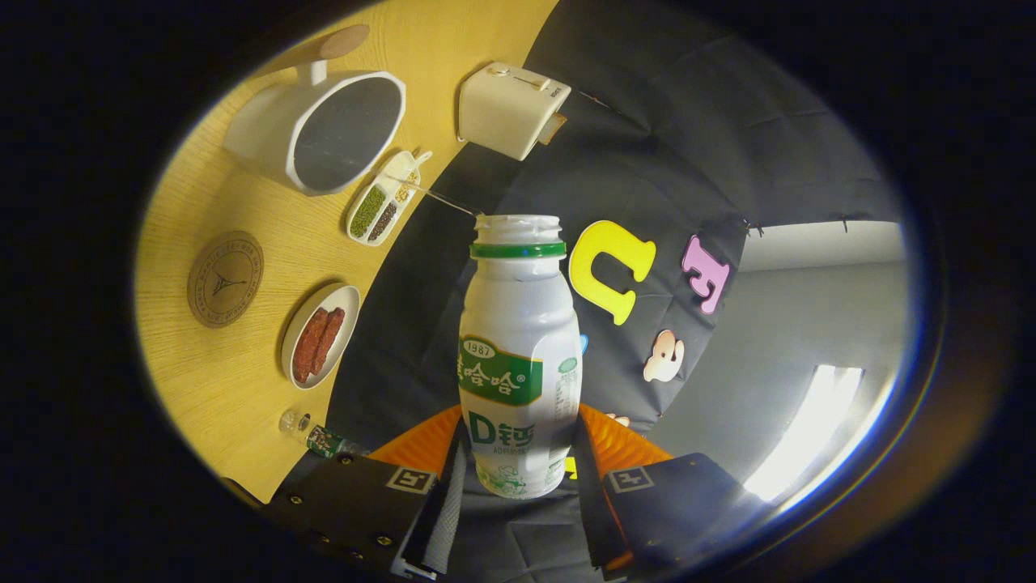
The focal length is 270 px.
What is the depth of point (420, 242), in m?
0.736
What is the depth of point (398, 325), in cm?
74.9
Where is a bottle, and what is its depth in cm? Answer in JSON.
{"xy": [520, 351], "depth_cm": 9.1}
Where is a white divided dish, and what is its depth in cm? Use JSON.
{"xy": [401, 164], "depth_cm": 38.9}
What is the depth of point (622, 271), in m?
0.943
